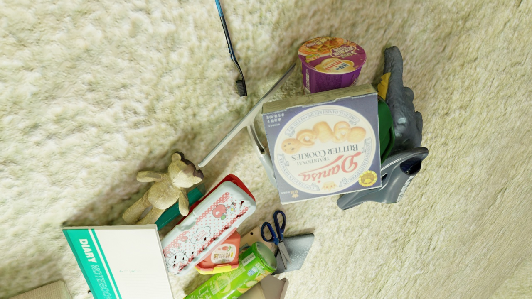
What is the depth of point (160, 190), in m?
0.604
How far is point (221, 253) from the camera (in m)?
0.711
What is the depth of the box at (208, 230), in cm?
66.1
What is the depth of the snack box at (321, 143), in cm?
64.0
